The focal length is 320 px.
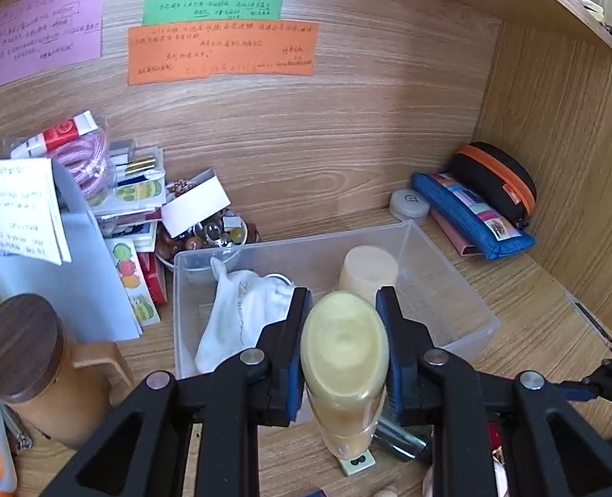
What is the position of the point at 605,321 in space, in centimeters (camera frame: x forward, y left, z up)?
(30.0, -43.2, -12.7)

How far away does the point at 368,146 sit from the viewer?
1.384 ft

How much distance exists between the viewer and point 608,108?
234 millimetres

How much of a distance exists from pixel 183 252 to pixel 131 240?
2.14 inches

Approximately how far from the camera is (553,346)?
289mm

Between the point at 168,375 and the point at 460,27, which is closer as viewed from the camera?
the point at 168,375

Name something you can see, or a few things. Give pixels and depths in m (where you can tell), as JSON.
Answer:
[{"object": "wooden-lidded cup", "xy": [28, 348]}, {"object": "white cloth", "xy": [244, 312], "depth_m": 0.266}, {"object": "cream cylinder", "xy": [370, 271], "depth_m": 0.291}, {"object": "clear plastic bin", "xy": [449, 276]}, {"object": "yellow-amber bottle", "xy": [345, 348], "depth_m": 0.085}]

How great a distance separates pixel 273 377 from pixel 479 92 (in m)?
0.541

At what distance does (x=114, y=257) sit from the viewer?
24.5 cm

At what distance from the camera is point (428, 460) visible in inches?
8.11

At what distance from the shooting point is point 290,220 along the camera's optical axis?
0.446m

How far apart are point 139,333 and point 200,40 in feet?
0.997

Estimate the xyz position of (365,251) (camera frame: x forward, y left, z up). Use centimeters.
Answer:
(31.0, -5.9, -0.3)

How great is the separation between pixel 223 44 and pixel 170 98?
7.8 centimetres

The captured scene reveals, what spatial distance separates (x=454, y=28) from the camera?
0.333m

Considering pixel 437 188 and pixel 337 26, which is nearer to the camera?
pixel 337 26

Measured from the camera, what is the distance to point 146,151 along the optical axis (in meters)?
0.294

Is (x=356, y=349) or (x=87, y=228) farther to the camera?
(x=87, y=228)
